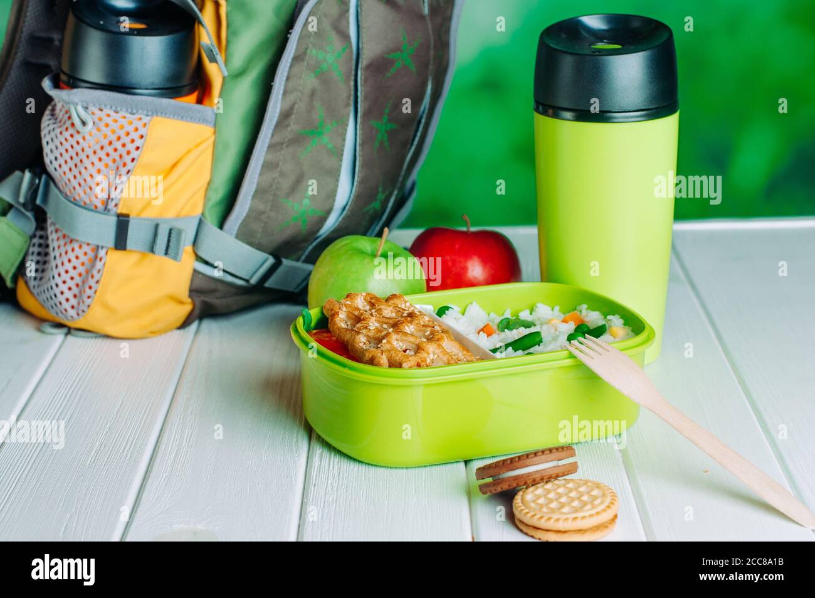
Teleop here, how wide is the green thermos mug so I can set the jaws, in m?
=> 0.08 m
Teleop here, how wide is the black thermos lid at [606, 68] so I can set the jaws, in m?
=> 0.08 m
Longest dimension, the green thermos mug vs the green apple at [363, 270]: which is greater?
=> the green thermos mug
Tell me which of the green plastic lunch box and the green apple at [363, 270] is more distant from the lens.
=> the green apple
